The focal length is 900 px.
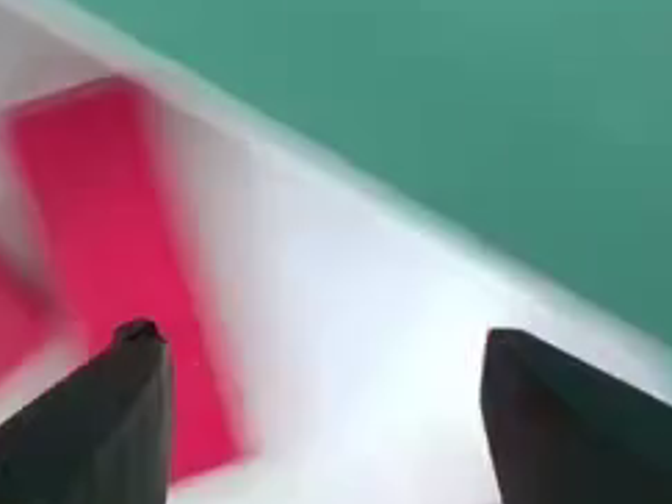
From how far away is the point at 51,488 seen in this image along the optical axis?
0.065 m

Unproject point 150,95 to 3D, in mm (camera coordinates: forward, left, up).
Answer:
(177, 38, 31)

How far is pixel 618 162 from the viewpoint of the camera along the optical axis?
9.12 inches

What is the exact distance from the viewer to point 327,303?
0.209 meters

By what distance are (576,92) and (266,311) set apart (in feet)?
0.301

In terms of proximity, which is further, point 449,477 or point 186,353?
point 449,477

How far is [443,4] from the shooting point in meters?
0.201

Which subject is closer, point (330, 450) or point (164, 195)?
point (164, 195)

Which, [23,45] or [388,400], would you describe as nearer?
[23,45]

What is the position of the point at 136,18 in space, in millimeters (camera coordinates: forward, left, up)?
(180, 41, 48)

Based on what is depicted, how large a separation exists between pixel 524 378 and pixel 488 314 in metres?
0.129

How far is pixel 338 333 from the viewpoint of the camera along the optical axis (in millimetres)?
212

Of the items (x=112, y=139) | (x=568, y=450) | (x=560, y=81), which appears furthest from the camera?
(x=560, y=81)

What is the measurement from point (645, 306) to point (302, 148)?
11.0 centimetres

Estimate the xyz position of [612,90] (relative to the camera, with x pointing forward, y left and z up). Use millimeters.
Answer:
(224, -67, 40)

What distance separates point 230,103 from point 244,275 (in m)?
0.038

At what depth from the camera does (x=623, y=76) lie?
0.224m

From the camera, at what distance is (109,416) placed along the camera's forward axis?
78mm

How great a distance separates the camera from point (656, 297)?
0.252 m

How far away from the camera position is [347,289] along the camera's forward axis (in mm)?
210

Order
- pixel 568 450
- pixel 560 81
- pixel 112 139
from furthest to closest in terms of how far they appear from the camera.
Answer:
1. pixel 560 81
2. pixel 112 139
3. pixel 568 450

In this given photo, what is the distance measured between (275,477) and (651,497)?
0.503ft

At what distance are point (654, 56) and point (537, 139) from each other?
0.117ft
